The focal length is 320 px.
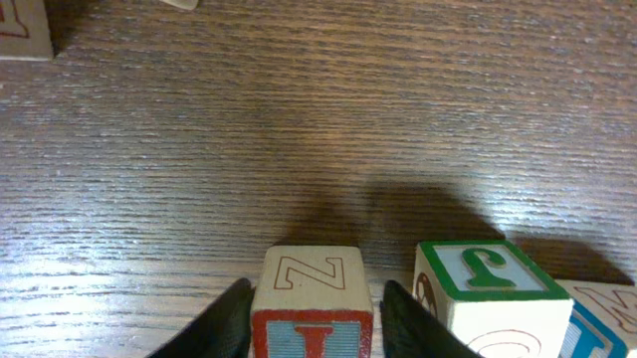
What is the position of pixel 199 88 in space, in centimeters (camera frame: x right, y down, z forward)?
(-3.3, -2.6, 9.2)

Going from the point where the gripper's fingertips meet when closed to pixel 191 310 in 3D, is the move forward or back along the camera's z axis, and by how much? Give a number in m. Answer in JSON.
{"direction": "forward", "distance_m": 0.019}

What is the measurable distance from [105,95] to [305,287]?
0.078m

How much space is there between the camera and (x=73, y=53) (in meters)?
0.089

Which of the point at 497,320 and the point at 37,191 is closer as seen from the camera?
the point at 497,320

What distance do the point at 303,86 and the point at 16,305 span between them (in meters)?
0.127

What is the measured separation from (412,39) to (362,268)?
0.065 m

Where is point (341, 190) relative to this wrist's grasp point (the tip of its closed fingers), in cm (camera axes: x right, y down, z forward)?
(0.8, -3.1, 0.6)

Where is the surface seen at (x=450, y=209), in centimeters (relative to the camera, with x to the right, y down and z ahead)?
(4.3, 1.0, 10.2)

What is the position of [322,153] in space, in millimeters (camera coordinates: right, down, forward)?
(2, -7, 97)

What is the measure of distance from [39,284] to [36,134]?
54mm

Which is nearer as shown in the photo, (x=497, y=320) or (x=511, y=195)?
(x=497, y=320)

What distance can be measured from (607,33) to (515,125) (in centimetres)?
3.2

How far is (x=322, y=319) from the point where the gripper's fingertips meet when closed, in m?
0.020

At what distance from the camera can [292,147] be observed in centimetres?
9.7

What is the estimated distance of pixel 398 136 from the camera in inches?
3.76

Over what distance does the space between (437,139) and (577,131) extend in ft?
0.137

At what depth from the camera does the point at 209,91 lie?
92 millimetres

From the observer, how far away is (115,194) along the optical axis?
10.1 cm

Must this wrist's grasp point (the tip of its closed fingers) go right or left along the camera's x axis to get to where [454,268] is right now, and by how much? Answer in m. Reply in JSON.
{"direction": "right", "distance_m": 0.039}

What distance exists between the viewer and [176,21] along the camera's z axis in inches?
3.39

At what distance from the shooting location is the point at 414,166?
0.098 m

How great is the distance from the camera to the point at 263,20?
0.086 meters

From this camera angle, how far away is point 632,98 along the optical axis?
9.2cm
